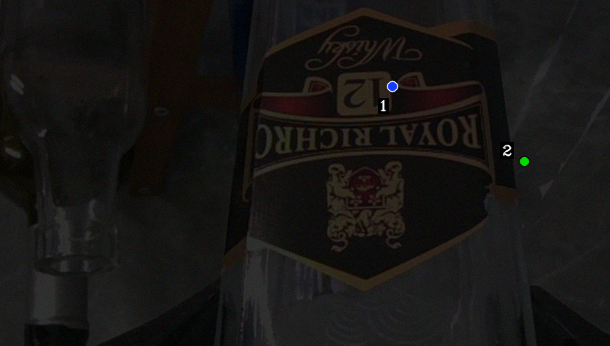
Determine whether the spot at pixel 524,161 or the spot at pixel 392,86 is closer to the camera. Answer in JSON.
{"answer": "spot at pixel 392,86"}

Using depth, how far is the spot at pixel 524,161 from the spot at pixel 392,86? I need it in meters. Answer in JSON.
{"answer_m": 0.202}

